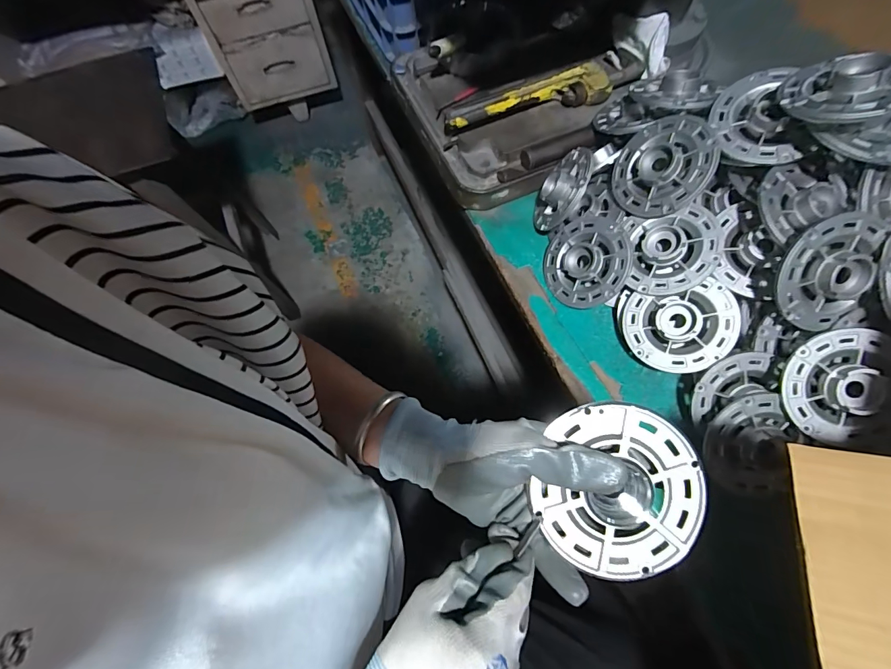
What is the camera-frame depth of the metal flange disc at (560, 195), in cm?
53.9
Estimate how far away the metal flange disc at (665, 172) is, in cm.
46.9
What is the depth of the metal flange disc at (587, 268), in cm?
51.0
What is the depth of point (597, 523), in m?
0.261
